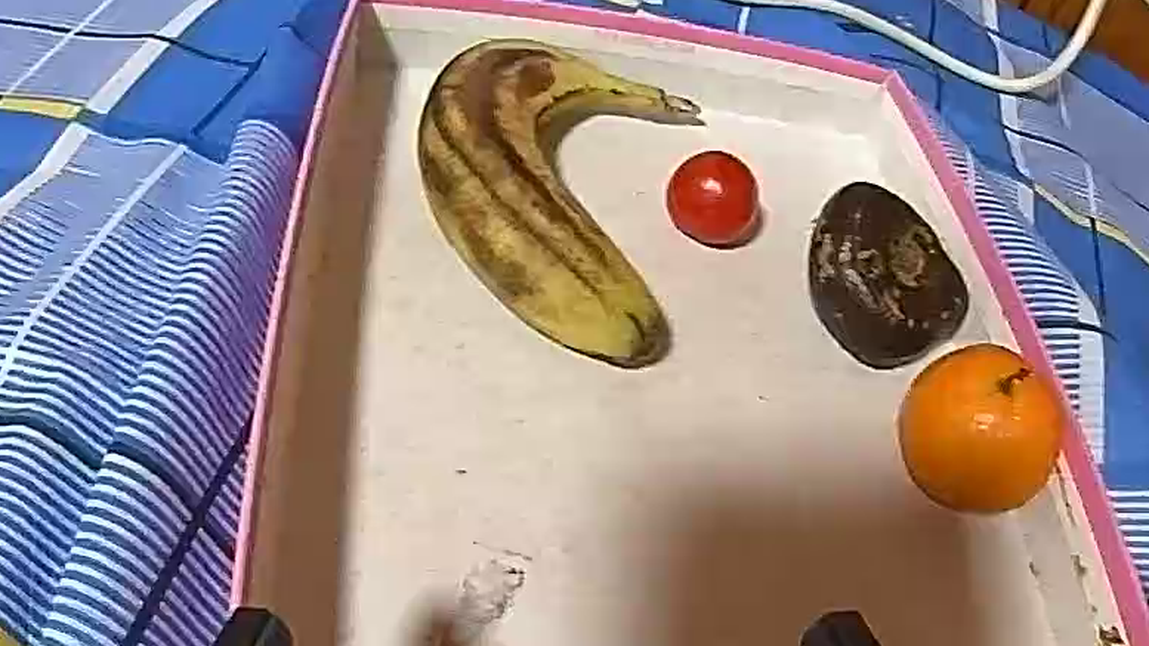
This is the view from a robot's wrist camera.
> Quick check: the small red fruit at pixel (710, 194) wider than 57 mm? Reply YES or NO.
NO
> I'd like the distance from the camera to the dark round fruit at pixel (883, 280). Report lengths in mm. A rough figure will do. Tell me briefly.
About 219 mm.
